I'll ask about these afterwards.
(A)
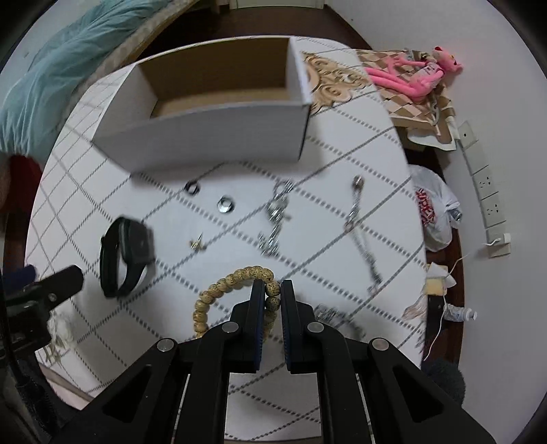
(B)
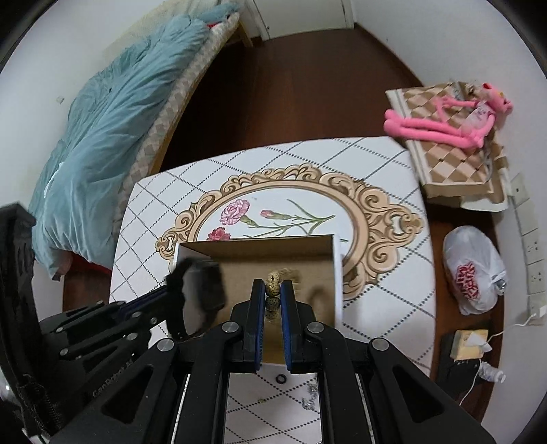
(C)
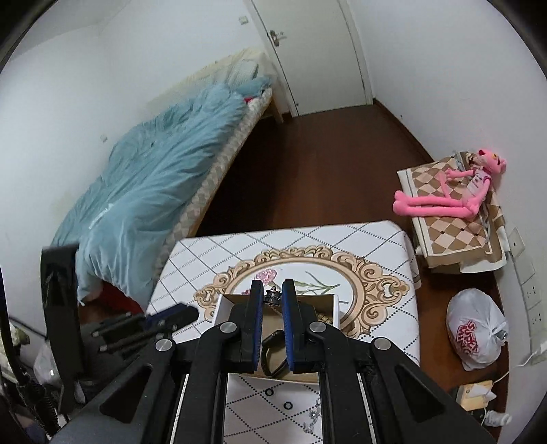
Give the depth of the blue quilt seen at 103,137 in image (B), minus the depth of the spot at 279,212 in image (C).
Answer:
-84.6 cm
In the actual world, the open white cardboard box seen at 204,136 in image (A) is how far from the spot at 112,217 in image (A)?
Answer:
approx. 14.0 cm
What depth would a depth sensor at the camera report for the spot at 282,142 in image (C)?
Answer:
approx. 178.8 cm
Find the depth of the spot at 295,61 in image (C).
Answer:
approx. 159.5 cm
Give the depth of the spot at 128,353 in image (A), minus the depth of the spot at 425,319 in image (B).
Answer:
-3.9 cm
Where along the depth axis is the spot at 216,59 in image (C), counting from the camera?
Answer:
approx. 160.2 cm
